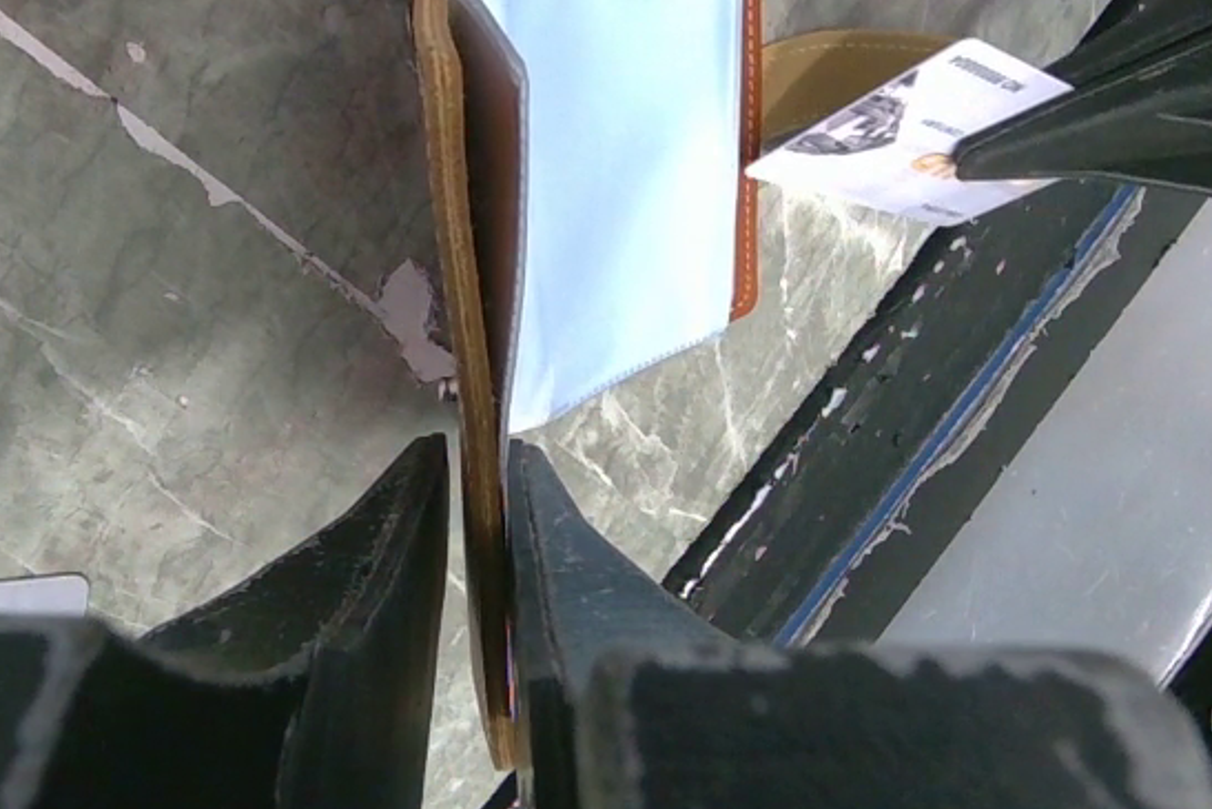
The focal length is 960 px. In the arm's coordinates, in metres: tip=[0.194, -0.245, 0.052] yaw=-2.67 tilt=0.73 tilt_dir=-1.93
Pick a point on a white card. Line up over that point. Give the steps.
White card: pixel (867, 158)
Where the gripper would land: (357, 357)
Offset right in the picture ≈ 0.111 m
Offset up in the picture ≈ 0.030 m
Picture right, in the arm's axes = (cos(yaw), sin(yaw)) = (cos(-2.67), sin(-2.67)) = (-0.891, -0.454)
Picture up, in the arm's axes = (-sin(yaw), cos(yaw)) = (0.454, -0.891)
Move = offset right × picture right + offset up × picture up = 0.111 × (-0.891, -0.454) + 0.030 × (0.454, -0.891) = (-0.085, -0.077) m
Target = tip + move = (0.194, -0.245) + (-0.085, -0.077) = (0.109, -0.322) m
Distance to move = √((-0.085)² + (-0.077)²) = 0.115 m
Lined up already (within 0.02 m)? 0.115 ≥ 0.02, so no
